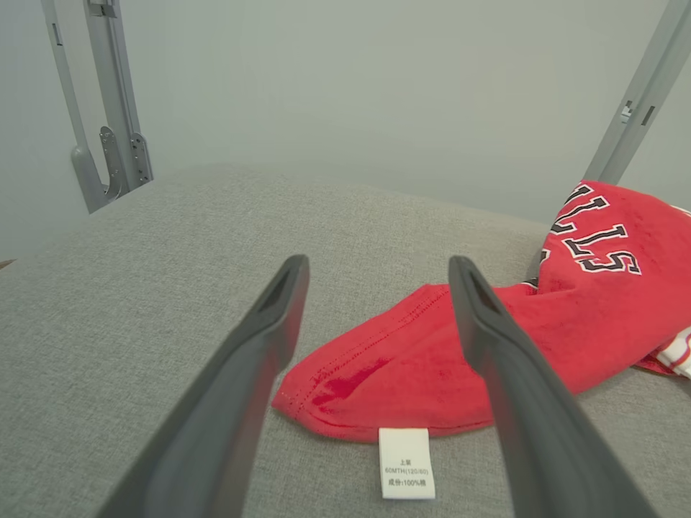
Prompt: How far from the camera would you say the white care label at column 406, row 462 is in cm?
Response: ~17.4 cm.

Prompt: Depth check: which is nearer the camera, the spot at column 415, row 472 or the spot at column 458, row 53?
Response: The spot at column 415, row 472.

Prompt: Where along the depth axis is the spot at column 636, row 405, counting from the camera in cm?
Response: ~21.3 cm.

